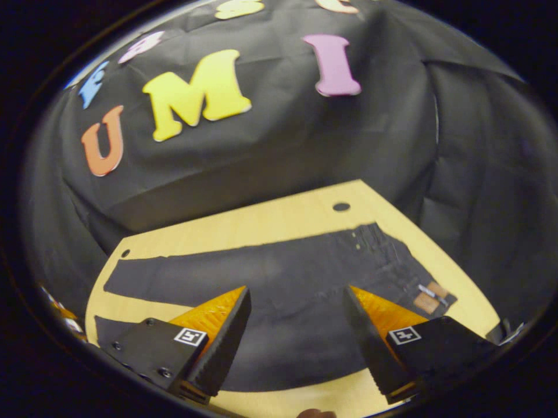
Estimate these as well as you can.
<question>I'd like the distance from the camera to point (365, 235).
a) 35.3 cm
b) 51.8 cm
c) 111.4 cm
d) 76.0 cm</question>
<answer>a</answer>
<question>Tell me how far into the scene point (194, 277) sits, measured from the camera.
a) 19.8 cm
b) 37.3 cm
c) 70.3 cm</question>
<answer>b</answer>
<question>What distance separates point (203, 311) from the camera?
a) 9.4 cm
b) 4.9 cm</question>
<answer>a</answer>
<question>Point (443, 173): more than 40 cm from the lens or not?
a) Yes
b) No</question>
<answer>a</answer>
